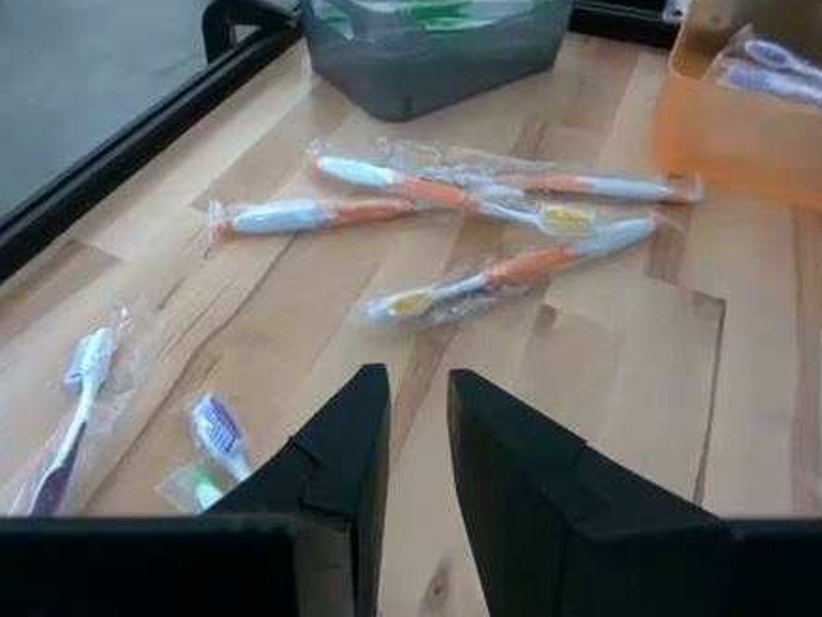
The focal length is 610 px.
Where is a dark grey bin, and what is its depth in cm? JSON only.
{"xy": [441, 28], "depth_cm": 41.9}
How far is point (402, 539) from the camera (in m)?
0.236
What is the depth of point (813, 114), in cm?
33.0
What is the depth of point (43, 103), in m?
2.114
